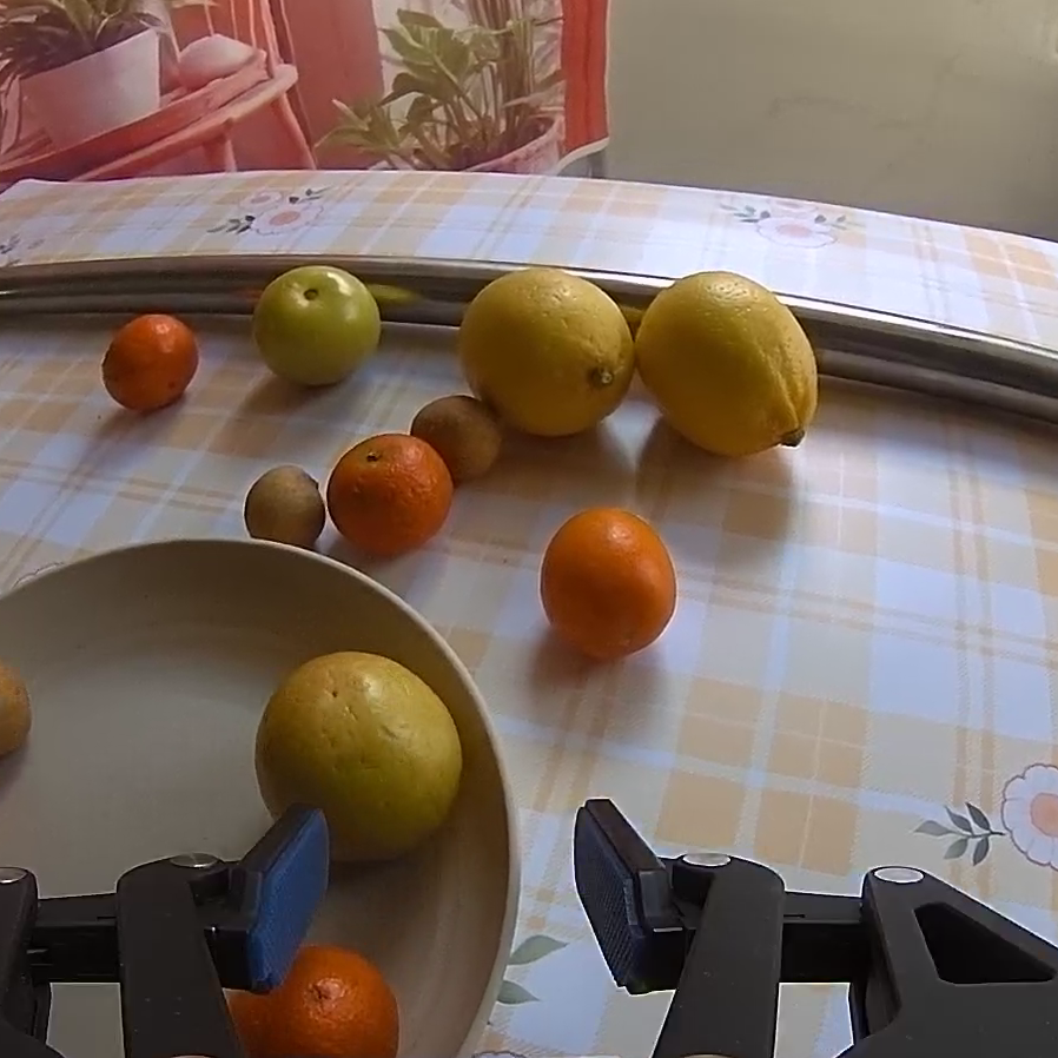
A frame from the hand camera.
Counting sideways only, which of the small orange at pixel <606, 580> or the green apple sits farther from the left side of the frame?
the small orange

A crop window is centered on the green apple. To re-center it on the small orange at pixel <606, 580>, which way should it slide, left or right?
right

With y growing downward, would a filter keeping objects whose y is smaller than the y of the green apple keep the small orange at pixel <606, 580>?
no

